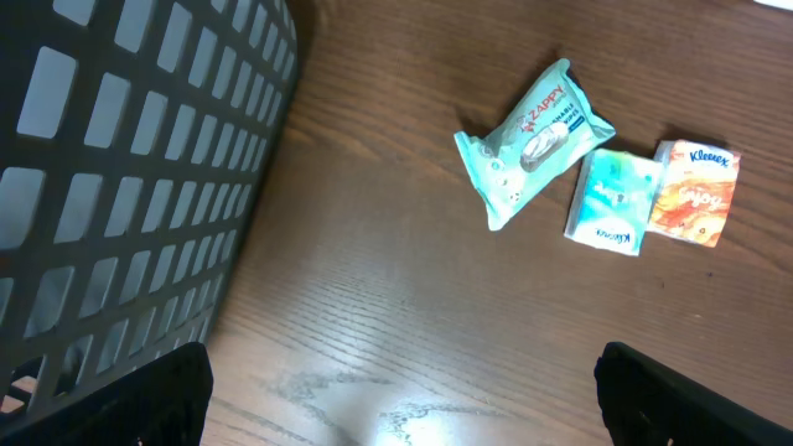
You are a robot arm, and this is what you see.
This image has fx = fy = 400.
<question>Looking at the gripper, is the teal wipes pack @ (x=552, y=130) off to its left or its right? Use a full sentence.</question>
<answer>With respect to the fingers, the teal wipes pack @ (x=552, y=130) is located on the right.</answer>
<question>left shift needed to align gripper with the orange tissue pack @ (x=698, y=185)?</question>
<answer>nope</answer>
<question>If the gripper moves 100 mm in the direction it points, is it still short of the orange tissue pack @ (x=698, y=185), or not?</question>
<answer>yep</answer>
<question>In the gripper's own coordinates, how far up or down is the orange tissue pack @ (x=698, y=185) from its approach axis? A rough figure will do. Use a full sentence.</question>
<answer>The gripper's vertical error to the orange tissue pack @ (x=698, y=185), expressed in its own frame, is 3 cm down.</answer>
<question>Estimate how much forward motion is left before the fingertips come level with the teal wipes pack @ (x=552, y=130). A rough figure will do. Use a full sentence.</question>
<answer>Depth-wise, along the approach, the teal wipes pack @ (x=552, y=130) lies in front of the fingers by 23 cm.</answer>
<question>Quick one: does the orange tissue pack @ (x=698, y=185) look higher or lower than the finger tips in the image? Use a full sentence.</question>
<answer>In the image, the orange tissue pack @ (x=698, y=185) appears higher than the finger tips.</answer>
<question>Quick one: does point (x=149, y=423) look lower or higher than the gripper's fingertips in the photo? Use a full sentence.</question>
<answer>In the photo, point (x=149, y=423) appears lower than the gripper's fingertips.</answer>
